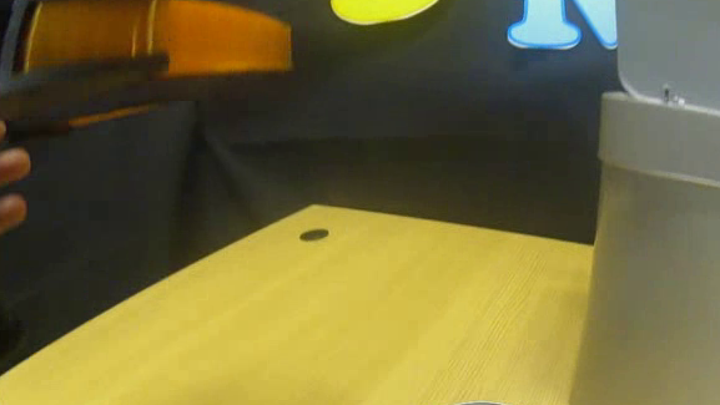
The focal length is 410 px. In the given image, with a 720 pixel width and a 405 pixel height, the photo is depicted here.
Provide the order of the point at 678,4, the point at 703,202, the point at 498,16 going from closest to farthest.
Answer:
the point at 703,202, the point at 678,4, the point at 498,16

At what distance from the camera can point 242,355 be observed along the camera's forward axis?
41.0 centimetres

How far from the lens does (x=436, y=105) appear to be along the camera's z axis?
2.167 feet

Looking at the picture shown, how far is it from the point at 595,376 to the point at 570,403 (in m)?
0.055

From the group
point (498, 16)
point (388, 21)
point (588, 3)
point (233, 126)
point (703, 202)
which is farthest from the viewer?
point (233, 126)

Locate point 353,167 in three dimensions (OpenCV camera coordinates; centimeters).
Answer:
(-1.4, -7.8, 78.3)

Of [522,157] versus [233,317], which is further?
[522,157]

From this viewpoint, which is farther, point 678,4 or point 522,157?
point 522,157

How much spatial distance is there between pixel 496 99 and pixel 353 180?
324 millimetres

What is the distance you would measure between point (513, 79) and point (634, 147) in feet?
1.472

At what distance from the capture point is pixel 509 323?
40.1cm

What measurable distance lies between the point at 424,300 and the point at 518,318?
0.390ft

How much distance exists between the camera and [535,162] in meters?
0.592

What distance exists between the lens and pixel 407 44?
658mm

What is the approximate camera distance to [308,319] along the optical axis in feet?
1.518

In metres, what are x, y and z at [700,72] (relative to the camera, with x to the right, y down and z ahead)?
(0.307, -0.172, 0.266)

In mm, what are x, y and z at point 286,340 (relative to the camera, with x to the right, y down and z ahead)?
(-92, 172, 428)

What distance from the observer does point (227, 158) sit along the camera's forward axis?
96.9 cm

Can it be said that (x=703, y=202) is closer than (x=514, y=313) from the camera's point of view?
Yes

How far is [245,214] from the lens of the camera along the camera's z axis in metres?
0.984

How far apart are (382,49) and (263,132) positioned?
34.2cm

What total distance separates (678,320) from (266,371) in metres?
0.384

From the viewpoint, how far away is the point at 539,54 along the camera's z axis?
21.42 inches
